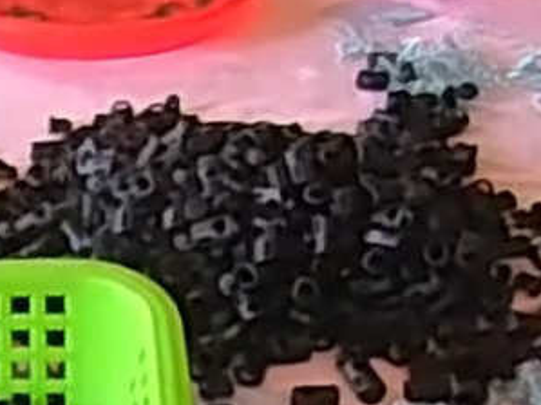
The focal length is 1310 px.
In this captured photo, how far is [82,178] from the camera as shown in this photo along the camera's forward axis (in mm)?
659

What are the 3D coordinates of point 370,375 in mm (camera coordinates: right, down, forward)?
(42, 74, 578)

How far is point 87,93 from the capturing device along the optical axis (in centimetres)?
78.4

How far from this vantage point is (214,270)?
2.003ft

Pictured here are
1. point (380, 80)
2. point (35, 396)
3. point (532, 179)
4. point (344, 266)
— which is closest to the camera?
point (35, 396)

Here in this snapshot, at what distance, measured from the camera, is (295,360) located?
59.2cm

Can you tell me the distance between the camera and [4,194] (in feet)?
2.14

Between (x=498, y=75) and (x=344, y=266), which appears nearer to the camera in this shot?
(x=344, y=266)

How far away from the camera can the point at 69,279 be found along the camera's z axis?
0.50m

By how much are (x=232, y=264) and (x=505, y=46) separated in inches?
13.97

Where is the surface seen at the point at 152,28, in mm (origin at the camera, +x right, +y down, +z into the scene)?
(-79, -117, 876)

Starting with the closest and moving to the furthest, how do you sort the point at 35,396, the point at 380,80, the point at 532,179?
the point at 35,396
the point at 532,179
the point at 380,80

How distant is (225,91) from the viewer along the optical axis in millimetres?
800

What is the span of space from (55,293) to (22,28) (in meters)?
0.40

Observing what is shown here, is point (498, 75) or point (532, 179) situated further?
point (498, 75)

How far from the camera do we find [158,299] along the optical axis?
18.89 inches

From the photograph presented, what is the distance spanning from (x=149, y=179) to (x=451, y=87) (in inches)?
10.01

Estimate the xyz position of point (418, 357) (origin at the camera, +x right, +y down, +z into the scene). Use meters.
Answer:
(0.065, 0.068, 0.596)

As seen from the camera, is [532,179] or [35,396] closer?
[35,396]

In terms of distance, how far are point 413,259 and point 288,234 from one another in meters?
0.06

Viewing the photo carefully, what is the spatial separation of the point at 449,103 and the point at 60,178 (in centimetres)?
25.8

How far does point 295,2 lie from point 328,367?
1.288 feet

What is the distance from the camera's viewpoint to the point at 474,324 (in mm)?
620
